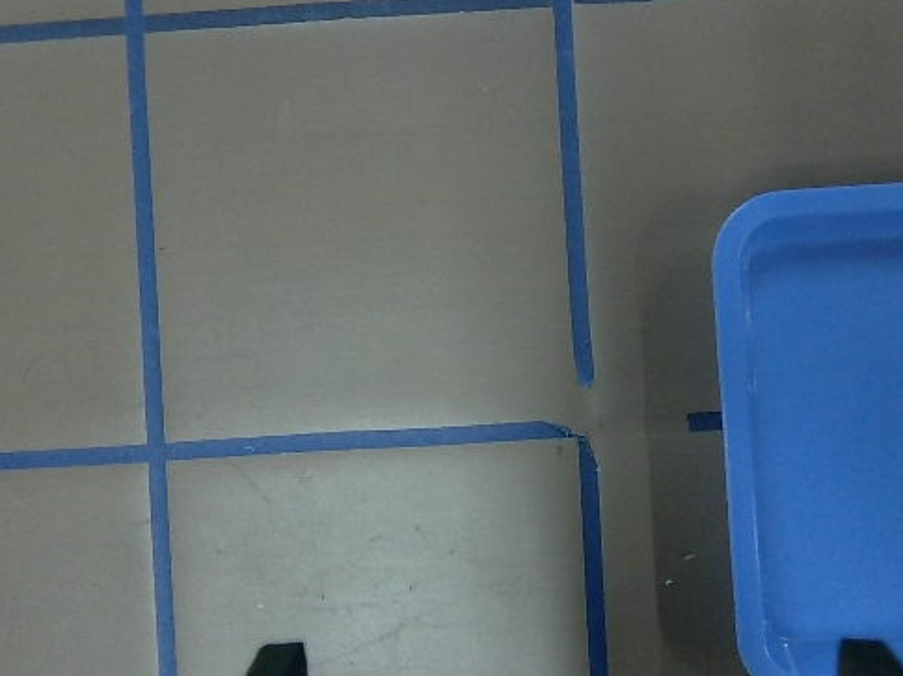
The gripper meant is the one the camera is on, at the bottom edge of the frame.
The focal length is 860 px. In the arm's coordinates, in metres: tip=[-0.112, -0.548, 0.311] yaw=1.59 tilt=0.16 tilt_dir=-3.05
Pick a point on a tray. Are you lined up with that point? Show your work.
Tray: pixel (840, 449)
Where the gripper would land: (544, 471)
Error right in the image ≈ 0.162 m
Error up in the image ≈ 0.009 m
Image right, in the arm's axes = (cos(yaw), sin(yaw)) = (cos(1.59), sin(1.59)) = (-0.019, 1.000)
Image up, in the arm's axes = (-sin(yaw), cos(yaw)) = (-1.000, -0.019)
Move = error right × image right + error up × image up = 0.162 × (-0.019, 1.000) + 0.009 × (-1.000, -0.019) = (-0.012, 0.162) m
New position = tip + move = (-0.112, -0.548) + (-0.012, 0.162) = (-0.124, -0.386) m
Distance to move = √((-0.012)² + 0.162²) = 0.162 m
Lined up (within 0.02 m)? 0.162 ≥ 0.02, so no
